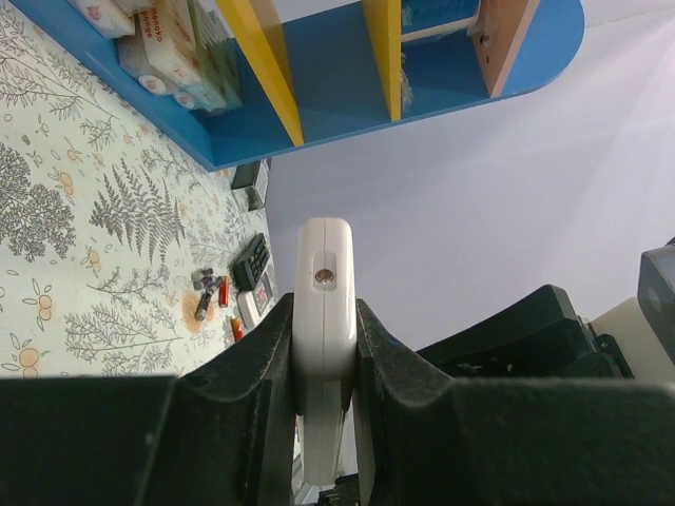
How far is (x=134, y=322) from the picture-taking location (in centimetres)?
34.5

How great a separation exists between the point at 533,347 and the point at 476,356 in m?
0.03

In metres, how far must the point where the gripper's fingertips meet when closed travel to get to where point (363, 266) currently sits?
0.71

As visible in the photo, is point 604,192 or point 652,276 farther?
point 604,192

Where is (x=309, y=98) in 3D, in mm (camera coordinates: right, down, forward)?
(-27, -221, 575)

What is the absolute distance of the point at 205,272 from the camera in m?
0.49

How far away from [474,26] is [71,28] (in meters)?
0.42

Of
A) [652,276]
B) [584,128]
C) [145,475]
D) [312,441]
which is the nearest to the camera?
[145,475]

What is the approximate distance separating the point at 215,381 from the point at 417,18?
48.6cm

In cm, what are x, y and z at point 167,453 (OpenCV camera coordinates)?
(-1.2, 1.5, 3.1)

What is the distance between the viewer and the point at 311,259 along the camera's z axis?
4.56 inches

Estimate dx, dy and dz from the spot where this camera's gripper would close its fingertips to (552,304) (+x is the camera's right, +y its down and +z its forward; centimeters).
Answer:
(10.5, 0.4, 4.2)

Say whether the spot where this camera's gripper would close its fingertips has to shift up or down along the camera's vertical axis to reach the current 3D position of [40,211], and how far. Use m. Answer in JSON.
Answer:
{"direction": "up", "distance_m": 0.048}

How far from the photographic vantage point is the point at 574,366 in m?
0.19

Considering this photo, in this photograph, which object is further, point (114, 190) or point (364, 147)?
point (364, 147)

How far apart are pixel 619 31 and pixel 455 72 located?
1.952ft

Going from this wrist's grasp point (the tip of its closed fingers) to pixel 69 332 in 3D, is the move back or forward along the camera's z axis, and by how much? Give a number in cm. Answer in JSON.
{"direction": "forward", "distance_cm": 12.3}

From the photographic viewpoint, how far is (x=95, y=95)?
35.7cm

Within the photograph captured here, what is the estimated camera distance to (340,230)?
0.400 feet

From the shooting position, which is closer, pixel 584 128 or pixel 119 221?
pixel 119 221

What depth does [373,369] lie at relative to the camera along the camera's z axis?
83 mm

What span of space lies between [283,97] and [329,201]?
1.384 feet

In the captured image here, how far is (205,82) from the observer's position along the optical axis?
0.45m

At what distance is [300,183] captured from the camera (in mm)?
912

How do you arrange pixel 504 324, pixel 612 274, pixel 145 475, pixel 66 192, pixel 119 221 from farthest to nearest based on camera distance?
pixel 612 274, pixel 119 221, pixel 66 192, pixel 504 324, pixel 145 475

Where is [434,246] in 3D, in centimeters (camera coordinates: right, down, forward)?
(21.3, -2.2, 84.2)

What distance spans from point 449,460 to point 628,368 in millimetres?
190
